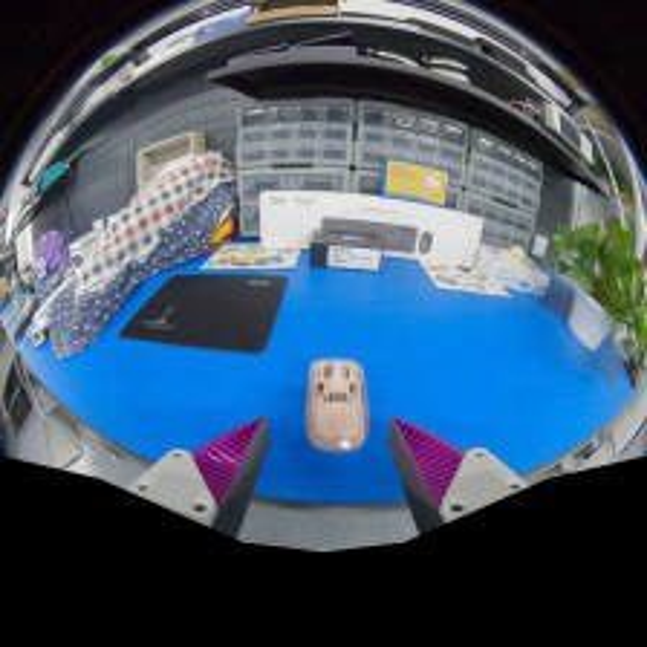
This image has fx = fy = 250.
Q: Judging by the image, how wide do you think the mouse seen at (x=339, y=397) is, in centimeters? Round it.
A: 5
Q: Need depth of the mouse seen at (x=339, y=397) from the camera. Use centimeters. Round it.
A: 23
